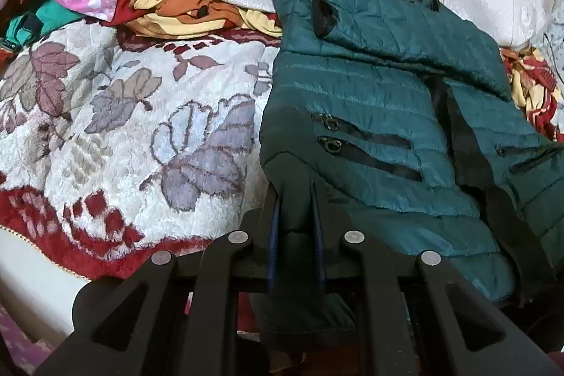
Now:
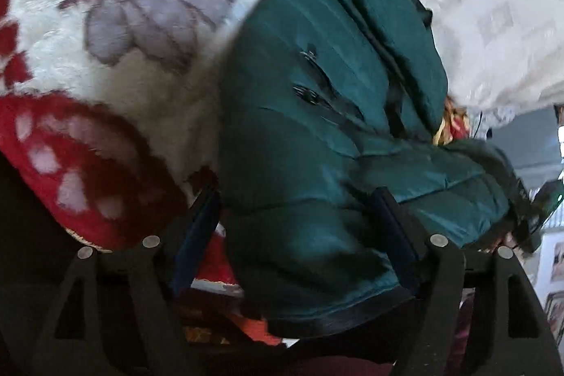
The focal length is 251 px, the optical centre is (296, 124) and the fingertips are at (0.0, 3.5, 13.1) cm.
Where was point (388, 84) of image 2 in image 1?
[428, 90]
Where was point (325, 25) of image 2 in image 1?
[329, 85]
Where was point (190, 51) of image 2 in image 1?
[237, 177]
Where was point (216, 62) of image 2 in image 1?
[261, 172]
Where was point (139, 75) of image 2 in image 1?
[211, 209]
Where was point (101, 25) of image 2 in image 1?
[173, 189]
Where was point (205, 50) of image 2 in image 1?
[249, 170]
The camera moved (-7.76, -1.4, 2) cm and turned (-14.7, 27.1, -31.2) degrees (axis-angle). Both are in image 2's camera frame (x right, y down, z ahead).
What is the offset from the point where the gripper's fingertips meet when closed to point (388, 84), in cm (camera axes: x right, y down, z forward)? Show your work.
Same point in image 1: (428, 90)
Lens distortion: too large to triangulate
Depth ≈ 32.8 cm
Right of the camera ≈ 12.7 cm
Down from the camera ≈ -5.6 cm
From the fingertips = (right, down, depth) - fingertips = (12.7, -5.6, 32.8) - (0.0, 3.5, 13.1) = (12.7, -9.1, 19.7) cm
Between the fingers? no
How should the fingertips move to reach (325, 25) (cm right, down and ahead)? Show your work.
Same point in image 1: (329, 85)
Lens distortion: small
Corrected for the turn = (329, 85) rotated by (14.7, -27.1, 31.2) degrees = (247, 6)
Shift in x = 247 - 325 = -78 px
Pixels from centre = 247 - 296 = -49 px
Depth = (focal length × move right - pixels from centre × move ahead) / shift = (251 × (-7.76) - (-49) × 2) / (-78) = (-1947.76 - (-98)) / (-78) = -1849.76 / (-78) = 23.7 cm
Right of the camera ≈ 2.9 cm
Down from the camera ≈ -10.0 cm
From the fingertips = (right, down, depth) - fingertips = (2.9, -10.0, 23.7) - (0.0, 3.5, 13.1) = (2.9, -13.5, 10.6) cm
Between the fingers? no
